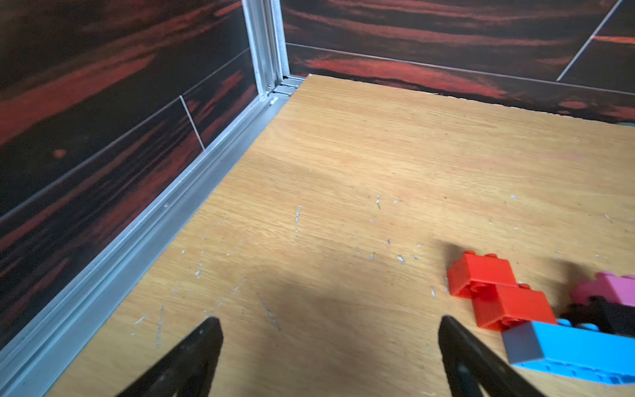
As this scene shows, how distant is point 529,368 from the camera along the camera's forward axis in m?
0.15

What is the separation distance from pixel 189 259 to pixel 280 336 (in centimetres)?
10.5

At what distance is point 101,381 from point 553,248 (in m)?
0.37

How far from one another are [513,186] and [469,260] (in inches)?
5.85

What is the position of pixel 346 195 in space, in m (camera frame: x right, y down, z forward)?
(0.024, -0.006, 0.243)

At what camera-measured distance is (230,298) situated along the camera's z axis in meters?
0.18

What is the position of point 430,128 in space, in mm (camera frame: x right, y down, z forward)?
(152, -98, 322)

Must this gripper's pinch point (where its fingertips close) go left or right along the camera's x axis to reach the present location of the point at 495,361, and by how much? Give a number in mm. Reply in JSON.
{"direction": "right", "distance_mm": 53}

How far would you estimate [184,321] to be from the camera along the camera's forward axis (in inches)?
6.58

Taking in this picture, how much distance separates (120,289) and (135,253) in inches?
1.43

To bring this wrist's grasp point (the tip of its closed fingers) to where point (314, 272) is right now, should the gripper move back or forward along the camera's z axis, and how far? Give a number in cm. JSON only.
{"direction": "forward", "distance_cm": 9.5}

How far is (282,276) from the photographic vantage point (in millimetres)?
188

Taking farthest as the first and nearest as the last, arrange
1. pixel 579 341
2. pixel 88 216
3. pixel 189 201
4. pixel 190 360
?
pixel 189 201 > pixel 88 216 > pixel 579 341 > pixel 190 360

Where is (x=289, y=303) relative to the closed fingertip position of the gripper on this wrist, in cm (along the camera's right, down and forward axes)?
(-2.8, 2.5, 7.9)

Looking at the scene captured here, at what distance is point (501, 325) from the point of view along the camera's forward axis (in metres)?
0.16

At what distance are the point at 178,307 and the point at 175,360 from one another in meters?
0.13

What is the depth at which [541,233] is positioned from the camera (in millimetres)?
216

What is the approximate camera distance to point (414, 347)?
0.16 metres

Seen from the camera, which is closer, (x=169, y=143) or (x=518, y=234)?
(x=518, y=234)

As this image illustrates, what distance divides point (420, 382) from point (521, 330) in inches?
2.93

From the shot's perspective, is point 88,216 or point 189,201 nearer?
point 88,216

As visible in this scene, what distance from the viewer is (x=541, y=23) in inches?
11.57

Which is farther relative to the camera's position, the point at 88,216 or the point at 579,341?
the point at 88,216

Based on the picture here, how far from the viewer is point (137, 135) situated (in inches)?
9.50

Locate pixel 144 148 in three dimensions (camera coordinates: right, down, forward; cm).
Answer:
(-20.3, -5.5, 25.0)

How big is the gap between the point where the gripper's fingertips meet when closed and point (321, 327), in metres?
0.08

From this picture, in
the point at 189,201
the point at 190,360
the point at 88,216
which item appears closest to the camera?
the point at 190,360
